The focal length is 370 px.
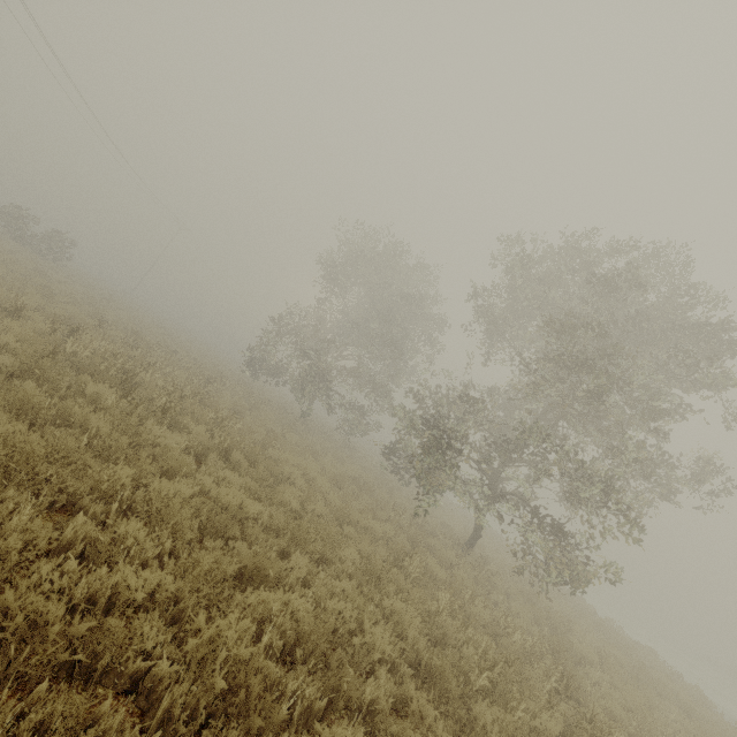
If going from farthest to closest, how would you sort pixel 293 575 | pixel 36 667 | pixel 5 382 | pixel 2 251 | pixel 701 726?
pixel 2 251
pixel 701 726
pixel 5 382
pixel 293 575
pixel 36 667

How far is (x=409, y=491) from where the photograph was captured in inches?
926

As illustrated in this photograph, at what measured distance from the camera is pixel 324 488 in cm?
1141

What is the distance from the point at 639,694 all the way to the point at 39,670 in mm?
12813

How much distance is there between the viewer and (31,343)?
26.4 feet

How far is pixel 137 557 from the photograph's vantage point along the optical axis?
4082mm

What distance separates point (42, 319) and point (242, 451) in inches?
271

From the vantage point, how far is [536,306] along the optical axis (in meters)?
14.9

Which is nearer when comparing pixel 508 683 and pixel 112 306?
pixel 508 683

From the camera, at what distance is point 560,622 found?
13.0m

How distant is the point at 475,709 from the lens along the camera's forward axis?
468cm

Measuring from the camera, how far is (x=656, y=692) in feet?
38.4

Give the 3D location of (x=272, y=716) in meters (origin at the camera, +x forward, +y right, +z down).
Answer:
(3.04, -0.79, 2.87)

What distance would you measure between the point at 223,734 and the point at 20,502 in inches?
124

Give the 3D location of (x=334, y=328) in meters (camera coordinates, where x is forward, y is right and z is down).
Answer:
(27.33, -2.52, -2.95)

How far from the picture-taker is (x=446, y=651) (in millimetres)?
6172

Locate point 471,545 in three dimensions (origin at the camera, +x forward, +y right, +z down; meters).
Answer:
(14.71, 4.11, 7.06)

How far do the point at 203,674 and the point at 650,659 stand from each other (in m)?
20.7

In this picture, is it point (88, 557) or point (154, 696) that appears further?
point (88, 557)

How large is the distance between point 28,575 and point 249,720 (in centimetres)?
221

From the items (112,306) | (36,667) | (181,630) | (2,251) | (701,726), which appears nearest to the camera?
(36,667)

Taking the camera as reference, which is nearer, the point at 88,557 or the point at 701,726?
the point at 88,557
